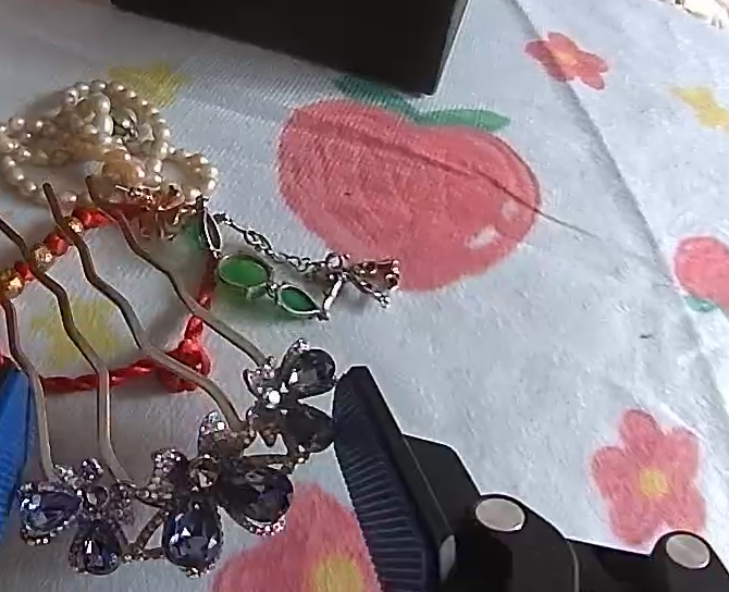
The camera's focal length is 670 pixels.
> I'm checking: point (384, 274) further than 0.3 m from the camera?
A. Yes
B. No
B
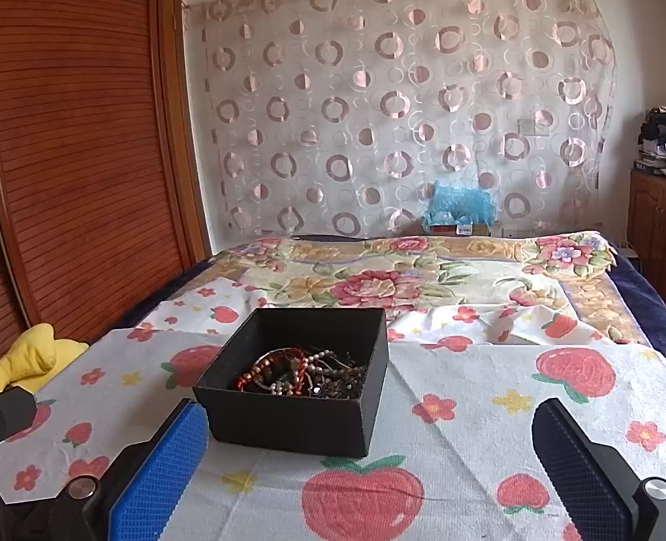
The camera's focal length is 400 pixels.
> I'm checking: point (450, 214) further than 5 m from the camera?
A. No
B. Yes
A
